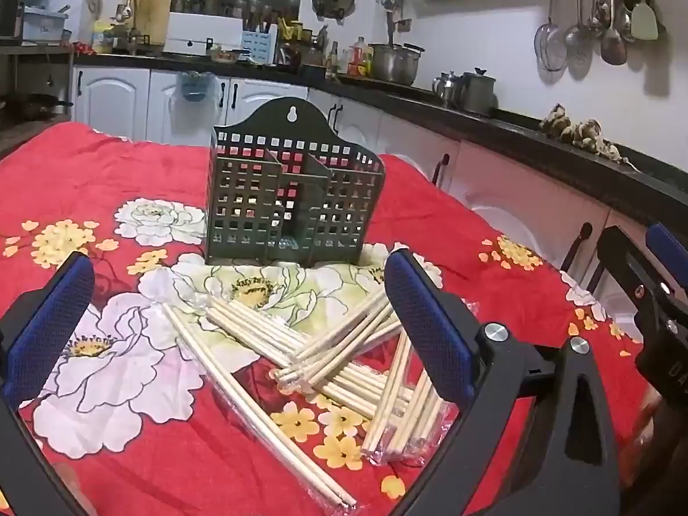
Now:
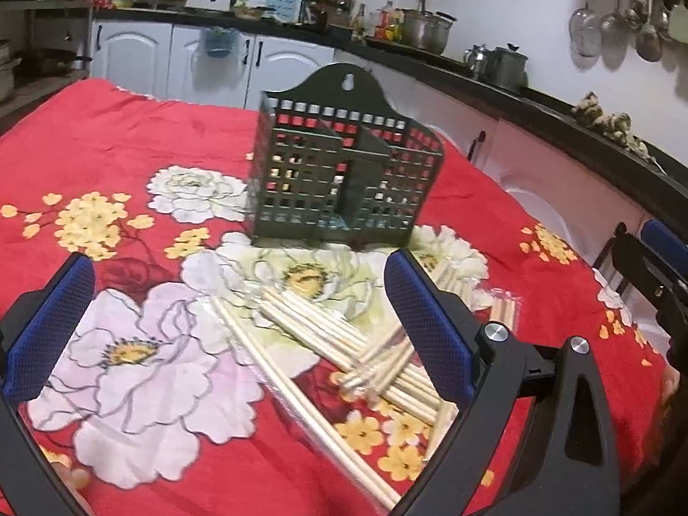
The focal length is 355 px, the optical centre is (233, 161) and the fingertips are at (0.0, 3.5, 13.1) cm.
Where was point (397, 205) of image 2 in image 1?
[342, 223]
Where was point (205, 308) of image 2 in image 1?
[157, 313]
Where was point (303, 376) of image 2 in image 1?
[242, 371]
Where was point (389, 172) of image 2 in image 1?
[334, 194]
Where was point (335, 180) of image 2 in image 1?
[287, 204]
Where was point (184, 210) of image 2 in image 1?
[146, 235]
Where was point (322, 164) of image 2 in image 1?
[266, 188]
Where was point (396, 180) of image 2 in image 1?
[341, 200]
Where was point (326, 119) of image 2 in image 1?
[273, 149]
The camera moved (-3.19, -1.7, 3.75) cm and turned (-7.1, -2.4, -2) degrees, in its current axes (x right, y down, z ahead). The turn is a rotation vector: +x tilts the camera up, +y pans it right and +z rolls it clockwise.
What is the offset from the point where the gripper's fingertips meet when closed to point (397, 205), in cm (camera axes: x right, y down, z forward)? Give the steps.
Same point in image 1: (342, 223)
Lens distortion: too large to triangulate
Depth ≈ 31.6 cm
Right of the camera ≈ 15.8 cm
Down from the camera ≈ 4.3 cm
From the fingertips = (right, down, depth) - fingertips = (15.8, 4.3, 31.6) - (0.0, 3.5, 13.1) = (15.8, 0.8, 18.5) cm
If I closed now, would that point be between the fingertips? no
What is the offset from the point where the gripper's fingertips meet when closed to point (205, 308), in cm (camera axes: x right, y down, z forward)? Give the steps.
Same point in image 1: (157, 313)
Lens distortion: too large to triangulate
Depth ≈ 22.8 cm
Right of the camera ≈ -1.9 cm
Down from the camera ≈ 10.1 cm
From the fingertips = (right, down, depth) - fingertips = (-1.9, 10.1, 22.8) - (0.0, 3.5, 13.1) = (-1.9, 6.6, 9.7) cm
If I closed now, would that point be between the fingertips? no
